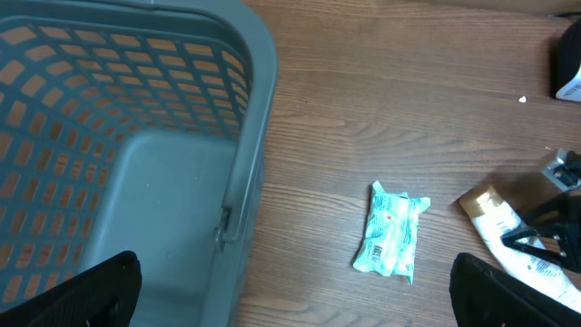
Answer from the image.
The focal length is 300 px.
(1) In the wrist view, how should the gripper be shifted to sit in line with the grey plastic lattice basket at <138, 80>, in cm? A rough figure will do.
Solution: 17 centimetres to the left and 1 centimetre up, roughly.
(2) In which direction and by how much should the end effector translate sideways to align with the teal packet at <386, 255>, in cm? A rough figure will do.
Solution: Roughly 13 centimetres to the right.
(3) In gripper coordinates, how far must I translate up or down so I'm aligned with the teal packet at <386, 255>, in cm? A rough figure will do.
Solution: For the arm to point straight at the teal packet at <386, 255>, its up/down shift in the gripper's frame is 21 centimetres down.
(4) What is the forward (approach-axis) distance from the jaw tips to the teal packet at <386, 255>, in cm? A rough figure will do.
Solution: I'd say 23 centimetres.
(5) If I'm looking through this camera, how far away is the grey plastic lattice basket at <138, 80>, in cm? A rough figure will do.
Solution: 33 centimetres, roughly.
